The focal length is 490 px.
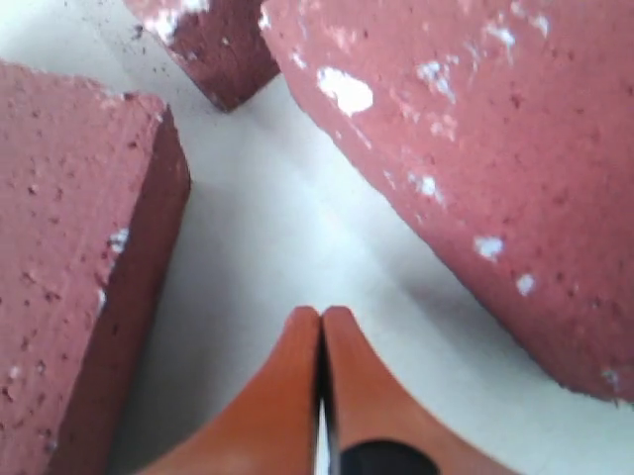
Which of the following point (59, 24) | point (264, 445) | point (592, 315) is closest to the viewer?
point (264, 445)

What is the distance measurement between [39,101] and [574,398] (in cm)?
15.8

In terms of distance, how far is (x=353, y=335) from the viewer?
0.324 ft

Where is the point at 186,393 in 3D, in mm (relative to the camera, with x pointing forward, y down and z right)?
(151, 55, -39)

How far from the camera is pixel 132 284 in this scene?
4.90 inches

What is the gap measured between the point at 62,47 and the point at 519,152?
17.2 cm

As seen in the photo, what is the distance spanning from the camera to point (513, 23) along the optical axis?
0.108 metres

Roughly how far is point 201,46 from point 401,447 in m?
0.115

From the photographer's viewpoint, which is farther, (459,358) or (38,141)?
(459,358)

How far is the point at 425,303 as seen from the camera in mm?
145

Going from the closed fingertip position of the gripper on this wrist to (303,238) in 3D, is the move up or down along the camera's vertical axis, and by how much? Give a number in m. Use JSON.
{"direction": "up", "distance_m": 0.024}

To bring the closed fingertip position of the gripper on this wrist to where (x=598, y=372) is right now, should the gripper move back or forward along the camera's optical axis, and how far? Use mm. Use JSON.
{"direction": "back", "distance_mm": 24}

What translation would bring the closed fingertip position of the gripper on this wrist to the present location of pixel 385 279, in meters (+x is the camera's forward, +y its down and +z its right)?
(0.029, -0.012, 0.020)

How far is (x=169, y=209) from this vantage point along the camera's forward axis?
14.4 centimetres

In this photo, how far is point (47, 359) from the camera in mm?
100

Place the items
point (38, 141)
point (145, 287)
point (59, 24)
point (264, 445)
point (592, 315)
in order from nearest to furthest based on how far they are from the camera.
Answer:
point (264, 445) → point (592, 315) → point (38, 141) → point (145, 287) → point (59, 24)

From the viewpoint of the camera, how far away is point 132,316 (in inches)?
5.14

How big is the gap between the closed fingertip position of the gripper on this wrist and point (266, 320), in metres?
0.036

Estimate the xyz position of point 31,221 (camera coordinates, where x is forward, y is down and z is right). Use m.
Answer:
(0.111, 0.001, -0.064)

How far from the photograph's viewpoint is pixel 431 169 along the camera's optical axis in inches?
4.10

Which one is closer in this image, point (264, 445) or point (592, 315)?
point (264, 445)

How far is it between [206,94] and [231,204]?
3.6cm

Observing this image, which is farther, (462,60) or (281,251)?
(281,251)

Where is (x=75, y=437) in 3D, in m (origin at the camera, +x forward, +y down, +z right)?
(0.107, 0.048, -0.052)

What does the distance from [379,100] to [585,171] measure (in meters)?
0.045

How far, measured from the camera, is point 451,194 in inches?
4.04
